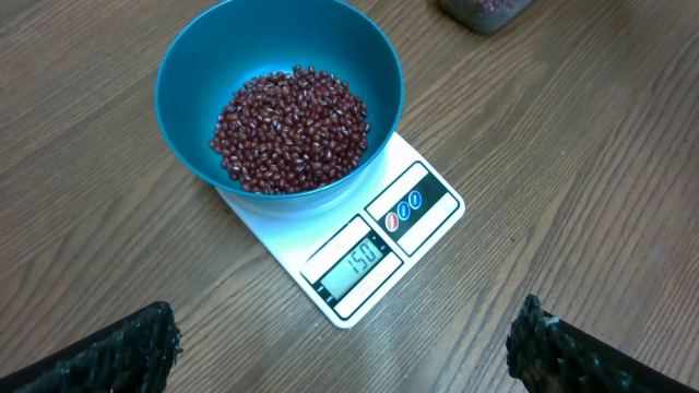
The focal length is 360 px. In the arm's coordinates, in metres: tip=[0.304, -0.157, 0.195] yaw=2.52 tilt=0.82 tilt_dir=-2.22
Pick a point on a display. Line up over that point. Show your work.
Display: pixel (360, 260)
Where the gripper would land: (339, 329)
Gap right in the image ≈ 0.016 m
Gap up in the image ≈ 0.053 m
Image right, in the arm's axes = (cos(yaw), sin(yaw)) = (cos(2.52), sin(2.52)) = (-0.813, 0.582)
Image up, in the arm's axes = (-sin(yaw), cos(yaw)) = (-0.582, -0.813)
Move = gap right × image right + gap up × image up = 0.016 × (-0.813, 0.582) + 0.053 × (-0.582, -0.813) = (-0.044, -0.034) m
Goal = tip + move = (0.304, -0.157) + (-0.044, -0.034) = (0.260, -0.191) m
Distance to move = √((-0.044)² + (-0.034)²) = 0.056 m
Already lined up (within 0.02 m)? 0.056 ≥ 0.02, so no
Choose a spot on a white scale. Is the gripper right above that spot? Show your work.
White scale: pixel (347, 243)
Where the gripper would land: (339, 329)
Gap right in the image ≈ 0.005 m
Gap up in the image ≈ 0.067 m
Image right, in the arm's axes = (cos(yaw), sin(yaw)) = (cos(2.52), sin(2.52)) = (-0.813, 0.582)
Image up, in the arm's axes = (-sin(yaw), cos(yaw)) = (-0.582, -0.813)
Move = gap right × image right + gap up × image up = 0.005 × (-0.813, 0.582) + 0.067 × (-0.582, -0.813) = (-0.043, -0.052) m
Goal = tip + move = (0.304, -0.157) + (-0.043, -0.052) = (0.261, -0.209) m
Distance to move = √((-0.043)² + (-0.052)²) = 0.067 m
Lined up (within 0.02 m)? 0.067 ≥ 0.02, so no
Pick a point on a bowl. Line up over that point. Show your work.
Bowl: pixel (253, 37)
Where the gripper would land: (339, 329)
Gap right in the image ≈ -0.076 m
Gap up in the image ≈ 0.223 m
Image right, in the arm's axes = (cos(yaw), sin(yaw)) = (cos(2.52), sin(2.52)) = (-0.813, 0.582)
Image up, in the arm's axes = (-sin(yaw), cos(yaw)) = (-0.582, -0.813)
Move = gap right × image right + gap up × image up = -0.076 × (-0.813, 0.582) + 0.223 × (-0.582, -0.813) = (-0.068, -0.226) m
Goal = tip + move = (0.304, -0.157) + (-0.068, -0.226) = (0.236, -0.383) m
Distance to move = √((-0.068)² + (-0.226)²) = 0.236 m
Already lined up (within 0.02 m)? 0.236 ≥ 0.02, so no
